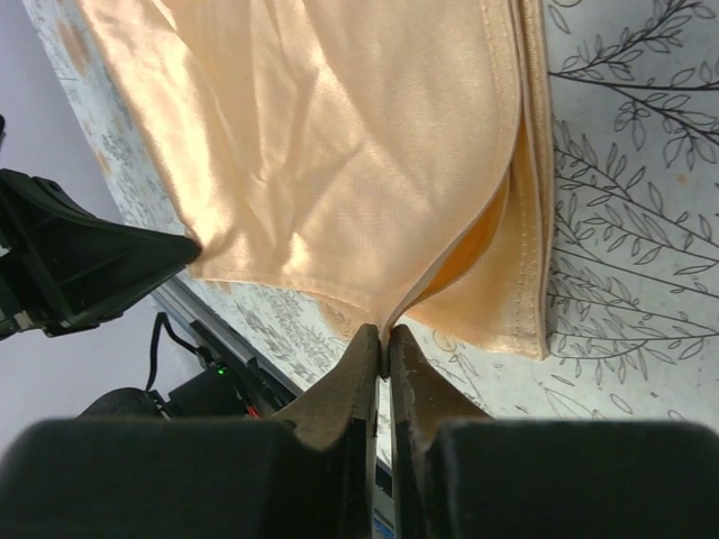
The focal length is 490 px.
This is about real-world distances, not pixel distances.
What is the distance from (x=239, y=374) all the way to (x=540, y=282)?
0.389 meters

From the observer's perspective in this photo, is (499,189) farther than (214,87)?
No

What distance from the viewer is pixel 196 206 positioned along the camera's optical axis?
0.962 ft

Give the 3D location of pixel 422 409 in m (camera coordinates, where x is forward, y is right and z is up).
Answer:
(0.081, 0.011, -0.024)

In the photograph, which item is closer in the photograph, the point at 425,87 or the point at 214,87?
the point at 425,87

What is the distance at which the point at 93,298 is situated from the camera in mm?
299

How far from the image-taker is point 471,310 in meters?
0.164

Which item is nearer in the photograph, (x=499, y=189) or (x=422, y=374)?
(x=422, y=374)

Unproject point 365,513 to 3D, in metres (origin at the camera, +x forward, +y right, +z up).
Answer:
(0.062, 0.001, -0.031)

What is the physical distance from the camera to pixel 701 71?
87 mm

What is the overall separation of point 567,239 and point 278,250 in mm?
163

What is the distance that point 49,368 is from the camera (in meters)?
0.682

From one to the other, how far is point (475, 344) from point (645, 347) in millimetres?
60

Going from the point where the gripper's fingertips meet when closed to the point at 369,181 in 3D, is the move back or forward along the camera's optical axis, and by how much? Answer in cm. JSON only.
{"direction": "forward", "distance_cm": 2.7}

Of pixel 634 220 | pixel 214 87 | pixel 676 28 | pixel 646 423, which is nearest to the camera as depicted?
pixel 646 423

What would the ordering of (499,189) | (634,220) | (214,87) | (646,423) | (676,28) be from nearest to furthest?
(646,423) → (676,28) → (634,220) → (499,189) → (214,87)

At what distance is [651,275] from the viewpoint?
0.369 feet

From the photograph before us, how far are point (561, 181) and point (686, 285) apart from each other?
38mm

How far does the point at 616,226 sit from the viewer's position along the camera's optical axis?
0.114 metres

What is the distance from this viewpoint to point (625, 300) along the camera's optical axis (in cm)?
12.1

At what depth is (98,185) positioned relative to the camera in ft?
2.087

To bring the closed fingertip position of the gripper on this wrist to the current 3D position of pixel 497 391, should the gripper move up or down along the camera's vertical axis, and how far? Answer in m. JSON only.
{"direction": "down", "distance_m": 0.026}

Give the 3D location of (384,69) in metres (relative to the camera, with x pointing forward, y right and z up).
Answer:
(0.145, 0.008, 0.060)

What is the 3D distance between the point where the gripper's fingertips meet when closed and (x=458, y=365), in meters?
0.058

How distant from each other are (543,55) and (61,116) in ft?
2.071

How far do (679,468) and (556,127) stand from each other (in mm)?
101

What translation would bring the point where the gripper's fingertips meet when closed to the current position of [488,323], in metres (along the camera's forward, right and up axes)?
(0.013, 0.035, 0.002)
